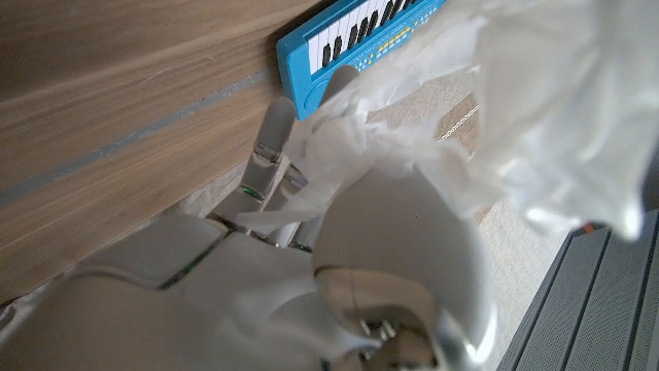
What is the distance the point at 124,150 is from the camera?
0.866 feet

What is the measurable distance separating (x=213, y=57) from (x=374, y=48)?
25.8cm

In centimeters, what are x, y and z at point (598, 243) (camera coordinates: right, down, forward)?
(172.4, 30.1, 148.9)

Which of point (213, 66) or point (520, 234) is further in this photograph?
point (520, 234)

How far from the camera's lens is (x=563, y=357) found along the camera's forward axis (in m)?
1.145

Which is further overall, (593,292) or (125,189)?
(593,292)

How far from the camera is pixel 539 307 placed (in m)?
1.389

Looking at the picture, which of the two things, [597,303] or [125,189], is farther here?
[597,303]

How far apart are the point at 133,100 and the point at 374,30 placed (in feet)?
1.066

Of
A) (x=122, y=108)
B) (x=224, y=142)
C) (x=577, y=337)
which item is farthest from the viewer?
(x=577, y=337)

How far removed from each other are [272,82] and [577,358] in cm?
173.3

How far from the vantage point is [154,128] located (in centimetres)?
26.9

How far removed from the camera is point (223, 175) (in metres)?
0.521

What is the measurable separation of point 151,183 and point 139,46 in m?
0.236

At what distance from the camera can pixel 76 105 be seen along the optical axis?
0.189 metres

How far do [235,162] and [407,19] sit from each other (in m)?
0.419

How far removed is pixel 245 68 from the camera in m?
0.289

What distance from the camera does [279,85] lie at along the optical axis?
37.6cm

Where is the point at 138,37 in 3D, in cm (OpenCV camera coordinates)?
(-15.3, -11.3, 17.9)

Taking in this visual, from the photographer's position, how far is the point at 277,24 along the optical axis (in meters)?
0.265

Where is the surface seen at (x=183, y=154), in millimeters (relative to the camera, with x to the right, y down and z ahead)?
(-230, -56, 352)

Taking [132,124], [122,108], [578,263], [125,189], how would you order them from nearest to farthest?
[122,108] < [132,124] < [125,189] < [578,263]

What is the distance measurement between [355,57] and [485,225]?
65.2 centimetres
